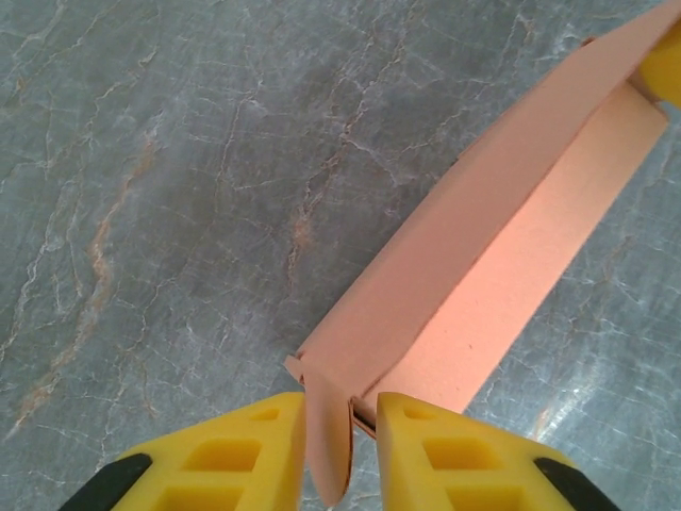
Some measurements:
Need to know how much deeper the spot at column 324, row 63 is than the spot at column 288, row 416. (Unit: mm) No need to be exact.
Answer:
178 millimetres
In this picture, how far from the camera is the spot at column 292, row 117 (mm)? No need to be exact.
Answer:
249 millimetres
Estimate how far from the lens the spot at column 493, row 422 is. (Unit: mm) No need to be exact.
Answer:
227 millimetres
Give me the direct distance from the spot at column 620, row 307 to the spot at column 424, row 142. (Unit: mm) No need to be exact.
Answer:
149 millimetres
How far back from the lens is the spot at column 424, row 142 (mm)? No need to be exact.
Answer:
250 millimetres
